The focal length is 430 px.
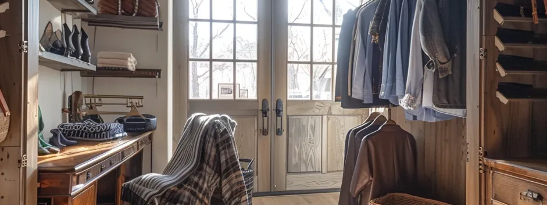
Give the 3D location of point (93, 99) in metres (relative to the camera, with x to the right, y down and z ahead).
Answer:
(-1.42, -0.01, 3.51)

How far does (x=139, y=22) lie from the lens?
3319 millimetres

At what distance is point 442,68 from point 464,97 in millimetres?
193

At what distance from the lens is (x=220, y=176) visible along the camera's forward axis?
2.79m

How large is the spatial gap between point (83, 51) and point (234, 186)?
4.26ft

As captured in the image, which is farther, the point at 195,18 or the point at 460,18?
the point at 195,18

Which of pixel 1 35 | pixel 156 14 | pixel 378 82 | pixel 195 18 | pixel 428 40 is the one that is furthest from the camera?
pixel 195 18

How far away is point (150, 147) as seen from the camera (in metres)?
3.65

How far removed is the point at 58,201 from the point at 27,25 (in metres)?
0.62

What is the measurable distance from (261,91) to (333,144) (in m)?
0.87

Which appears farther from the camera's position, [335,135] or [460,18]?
[335,135]

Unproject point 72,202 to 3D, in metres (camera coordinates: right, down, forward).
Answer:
(-0.74, 0.38, 1.61)

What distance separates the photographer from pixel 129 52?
11.8 ft

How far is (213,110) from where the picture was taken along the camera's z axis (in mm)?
3988

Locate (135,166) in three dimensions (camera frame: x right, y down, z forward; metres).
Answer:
(-1.03, 0.49, 3.28)

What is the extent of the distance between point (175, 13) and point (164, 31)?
0.34m

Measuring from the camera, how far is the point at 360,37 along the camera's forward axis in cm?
279

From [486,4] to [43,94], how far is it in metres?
2.54

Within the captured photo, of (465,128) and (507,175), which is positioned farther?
(465,128)

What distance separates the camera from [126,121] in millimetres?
3131

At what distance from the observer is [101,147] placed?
7.07 feet

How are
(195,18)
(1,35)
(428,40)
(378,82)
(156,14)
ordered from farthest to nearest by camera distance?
(195,18) → (156,14) → (378,82) → (428,40) → (1,35)

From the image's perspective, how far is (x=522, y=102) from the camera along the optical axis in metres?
1.70
